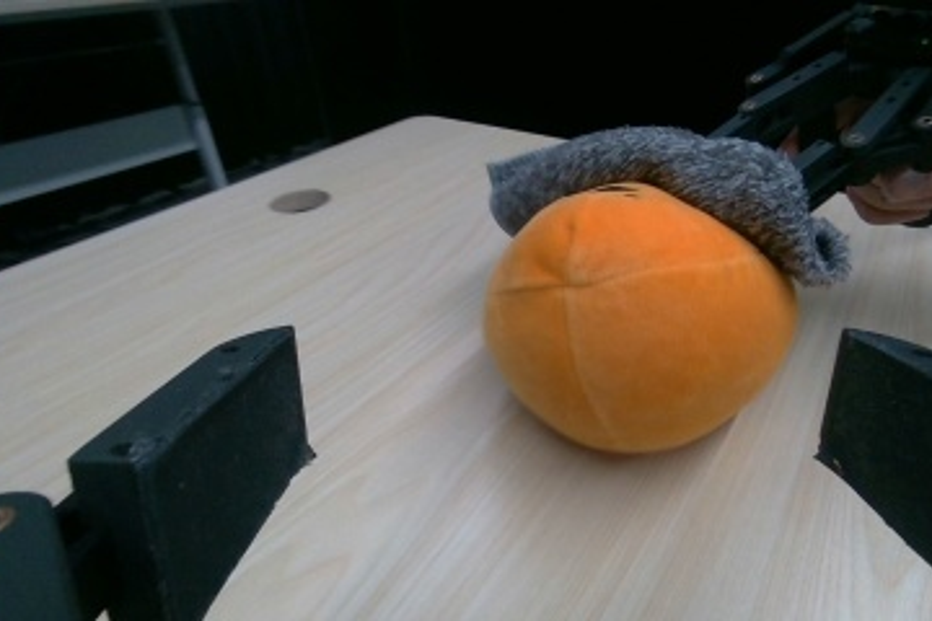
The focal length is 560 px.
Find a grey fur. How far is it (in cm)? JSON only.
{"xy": [728, 174], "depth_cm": 20.9}
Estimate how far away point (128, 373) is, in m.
0.29
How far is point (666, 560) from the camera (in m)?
0.20
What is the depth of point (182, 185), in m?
2.01
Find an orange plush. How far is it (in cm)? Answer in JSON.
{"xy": [643, 309], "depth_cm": 18.7}
